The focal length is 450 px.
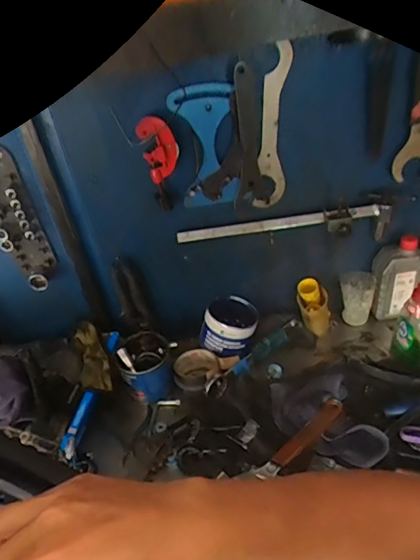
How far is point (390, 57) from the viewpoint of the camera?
68.5 centimetres

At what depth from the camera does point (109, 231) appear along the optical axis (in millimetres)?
791

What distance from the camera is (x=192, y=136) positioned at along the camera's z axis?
0.71 meters

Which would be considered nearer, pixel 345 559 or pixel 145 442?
pixel 345 559

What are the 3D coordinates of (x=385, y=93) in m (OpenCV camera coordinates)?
(0.280, -0.297, 0.710)

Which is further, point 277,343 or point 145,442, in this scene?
point 277,343

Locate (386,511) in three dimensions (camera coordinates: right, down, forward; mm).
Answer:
(130, 170, 327)

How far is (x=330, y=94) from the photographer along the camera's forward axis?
76.3cm

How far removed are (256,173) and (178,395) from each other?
0.42m

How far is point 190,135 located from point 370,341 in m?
0.53

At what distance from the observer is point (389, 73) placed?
2.325ft

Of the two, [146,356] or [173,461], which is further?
[146,356]

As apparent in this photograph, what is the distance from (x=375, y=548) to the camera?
33.1 centimetres

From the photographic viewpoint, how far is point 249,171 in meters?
0.75

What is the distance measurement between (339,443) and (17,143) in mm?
686

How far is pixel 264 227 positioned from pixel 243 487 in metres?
0.55

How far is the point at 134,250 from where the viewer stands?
81.8 centimetres

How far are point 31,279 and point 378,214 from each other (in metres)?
0.65

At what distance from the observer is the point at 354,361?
81.8 centimetres

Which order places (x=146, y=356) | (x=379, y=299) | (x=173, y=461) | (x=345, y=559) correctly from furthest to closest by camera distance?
(x=379, y=299) → (x=146, y=356) → (x=173, y=461) → (x=345, y=559)

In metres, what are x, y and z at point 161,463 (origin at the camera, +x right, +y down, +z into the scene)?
(-0.078, 0.298, 0.724)

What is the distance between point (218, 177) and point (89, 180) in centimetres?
21.4

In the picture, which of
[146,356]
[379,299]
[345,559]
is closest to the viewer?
[345,559]
